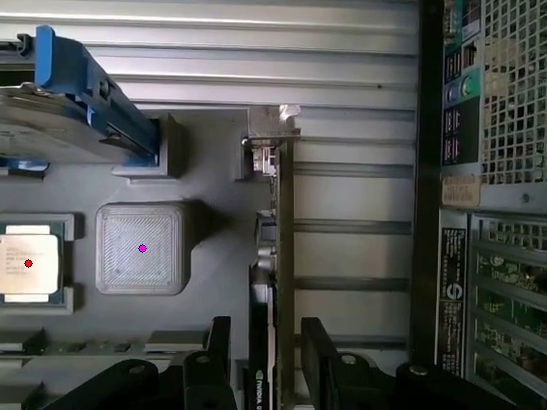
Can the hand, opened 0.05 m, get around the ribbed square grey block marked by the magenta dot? Yes
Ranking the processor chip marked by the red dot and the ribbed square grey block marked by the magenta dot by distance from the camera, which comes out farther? processor chip
